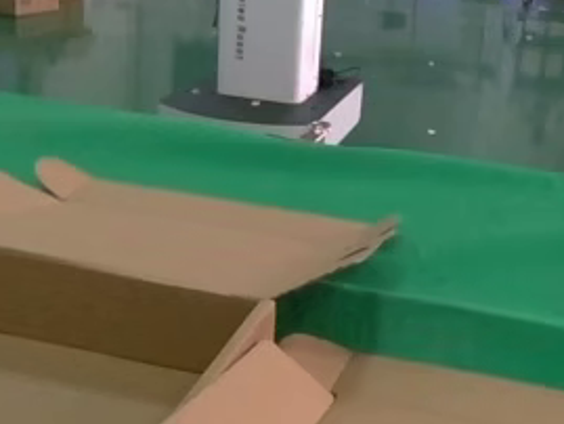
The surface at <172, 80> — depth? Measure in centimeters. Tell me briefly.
Measured from the camera, the surface at <172, 80> is 378.4 cm away.
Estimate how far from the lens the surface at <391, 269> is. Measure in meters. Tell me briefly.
The range from the camera to the surface at <391, 269> is 0.566 m.
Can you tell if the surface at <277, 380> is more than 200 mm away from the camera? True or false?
true
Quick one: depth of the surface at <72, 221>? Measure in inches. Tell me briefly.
The surface at <72, 221> lies at roughly 24.8 in from the camera.
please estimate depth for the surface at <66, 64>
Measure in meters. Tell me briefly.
Measured from the camera, the surface at <66, 64> is 3.957 m away.
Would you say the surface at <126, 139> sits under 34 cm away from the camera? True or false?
false
